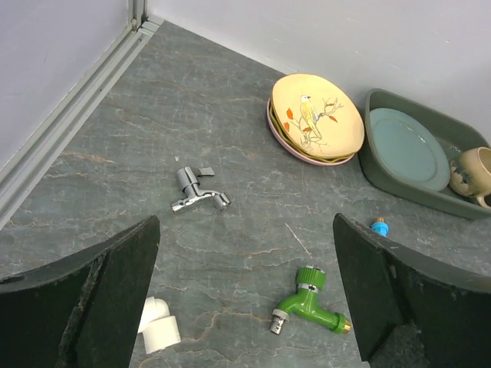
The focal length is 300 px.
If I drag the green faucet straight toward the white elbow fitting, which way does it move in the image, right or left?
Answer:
Left.
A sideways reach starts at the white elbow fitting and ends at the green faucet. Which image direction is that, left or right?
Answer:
Right.
